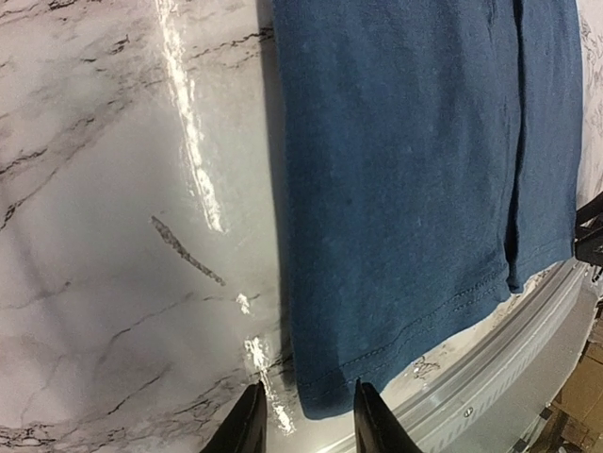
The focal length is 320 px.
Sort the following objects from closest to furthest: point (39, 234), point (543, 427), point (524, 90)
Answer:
point (39, 234) → point (524, 90) → point (543, 427)

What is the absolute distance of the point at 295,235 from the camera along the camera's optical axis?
0.300ft

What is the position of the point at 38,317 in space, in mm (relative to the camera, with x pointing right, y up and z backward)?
(-75, -24, -65)

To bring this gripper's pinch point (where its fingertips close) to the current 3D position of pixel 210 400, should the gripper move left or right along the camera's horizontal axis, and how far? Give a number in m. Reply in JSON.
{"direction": "left", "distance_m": 0.035}

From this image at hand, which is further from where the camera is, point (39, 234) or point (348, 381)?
point (348, 381)

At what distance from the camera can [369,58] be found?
0.09 metres

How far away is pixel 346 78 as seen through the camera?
0.09m

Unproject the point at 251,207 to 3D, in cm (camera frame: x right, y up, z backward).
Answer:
(-1.6, 0.7, -8.7)

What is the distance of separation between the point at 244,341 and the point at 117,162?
0.07 meters

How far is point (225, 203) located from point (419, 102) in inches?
2.87

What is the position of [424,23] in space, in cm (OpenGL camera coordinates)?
(4.2, 7.4, -9.1)

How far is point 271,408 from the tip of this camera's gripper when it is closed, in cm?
2.8

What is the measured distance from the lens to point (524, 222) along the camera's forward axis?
0.495ft

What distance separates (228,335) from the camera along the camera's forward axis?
0.09m

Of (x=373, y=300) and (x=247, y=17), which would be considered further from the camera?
(x=373, y=300)

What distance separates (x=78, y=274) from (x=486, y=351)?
23.5 centimetres

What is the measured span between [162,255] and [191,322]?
0.02 m

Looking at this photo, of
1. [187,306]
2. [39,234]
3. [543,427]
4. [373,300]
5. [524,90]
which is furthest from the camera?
[543,427]

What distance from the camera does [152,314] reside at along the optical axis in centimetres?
8.1

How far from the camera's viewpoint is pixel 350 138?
0.09 meters

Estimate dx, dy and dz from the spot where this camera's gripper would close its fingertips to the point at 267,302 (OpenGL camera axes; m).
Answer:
(-0.014, 0.031, -0.004)

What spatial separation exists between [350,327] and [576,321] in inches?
19.80

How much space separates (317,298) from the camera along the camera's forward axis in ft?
0.32

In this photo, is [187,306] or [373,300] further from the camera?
[373,300]

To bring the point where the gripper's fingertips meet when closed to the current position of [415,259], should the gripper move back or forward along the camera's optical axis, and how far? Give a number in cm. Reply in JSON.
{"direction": "forward", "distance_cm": 2.2}

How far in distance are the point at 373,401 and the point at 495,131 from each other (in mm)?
117

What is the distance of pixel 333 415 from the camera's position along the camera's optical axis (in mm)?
110
